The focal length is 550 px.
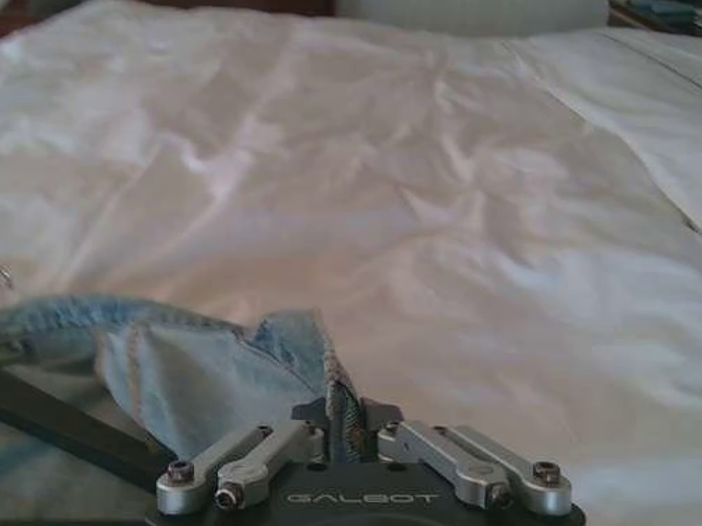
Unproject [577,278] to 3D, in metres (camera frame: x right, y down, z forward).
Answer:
(0.204, 0.014, 0.508)

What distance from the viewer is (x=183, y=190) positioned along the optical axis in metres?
0.578

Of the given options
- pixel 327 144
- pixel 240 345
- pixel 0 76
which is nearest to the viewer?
pixel 240 345

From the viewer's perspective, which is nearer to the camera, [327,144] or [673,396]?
[673,396]

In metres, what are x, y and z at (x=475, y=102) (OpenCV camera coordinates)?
(0.206, -0.268, 0.940)

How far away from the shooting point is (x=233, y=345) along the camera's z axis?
0.316m

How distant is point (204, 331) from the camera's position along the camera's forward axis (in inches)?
12.93

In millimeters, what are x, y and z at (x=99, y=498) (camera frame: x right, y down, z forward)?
(-143, 134, 294)

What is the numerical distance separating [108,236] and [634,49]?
3.308ft

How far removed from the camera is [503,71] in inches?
45.12

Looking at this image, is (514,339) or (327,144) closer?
(514,339)

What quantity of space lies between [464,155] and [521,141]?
94 mm

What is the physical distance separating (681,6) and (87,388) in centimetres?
219.8

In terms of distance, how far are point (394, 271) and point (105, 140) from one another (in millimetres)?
409

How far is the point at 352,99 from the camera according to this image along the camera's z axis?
89.4 centimetres

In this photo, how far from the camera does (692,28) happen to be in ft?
5.608

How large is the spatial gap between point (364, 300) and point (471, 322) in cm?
9.1

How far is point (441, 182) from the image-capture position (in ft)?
2.177

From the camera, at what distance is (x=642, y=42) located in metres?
1.109

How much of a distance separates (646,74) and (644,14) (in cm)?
115.5

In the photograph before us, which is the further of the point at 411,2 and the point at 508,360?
the point at 411,2

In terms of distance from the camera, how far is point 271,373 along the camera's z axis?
297 mm

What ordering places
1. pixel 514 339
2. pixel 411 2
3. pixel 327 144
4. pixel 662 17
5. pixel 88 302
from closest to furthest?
pixel 88 302 < pixel 514 339 < pixel 327 144 < pixel 662 17 < pixel 411 2
